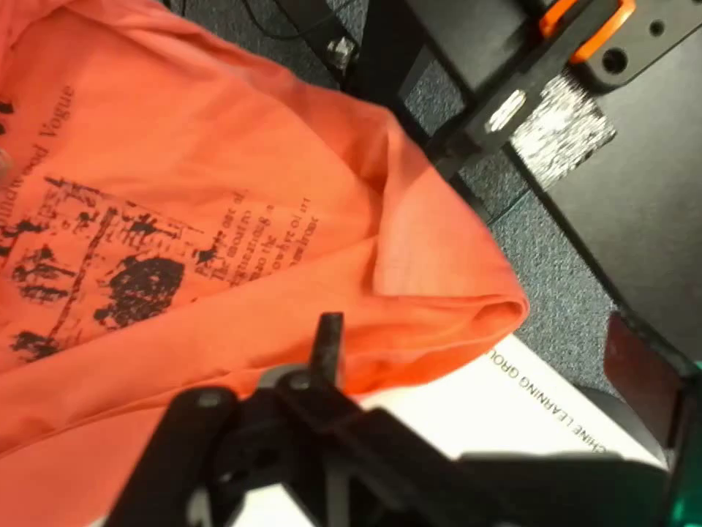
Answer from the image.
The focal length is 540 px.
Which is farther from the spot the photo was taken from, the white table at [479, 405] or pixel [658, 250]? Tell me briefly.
The white table at [479, 405] sits farther back.

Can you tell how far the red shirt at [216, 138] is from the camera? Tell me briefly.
It's roughly 29.7 centimeters from the lens.

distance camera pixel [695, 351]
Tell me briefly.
It's roughly 27.4 centimeters from the lens.

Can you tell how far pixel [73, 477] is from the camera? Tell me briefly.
I'd estimate 30.6 centimeters.

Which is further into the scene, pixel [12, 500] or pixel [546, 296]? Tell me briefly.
Pixel [546, 296] is deeper.

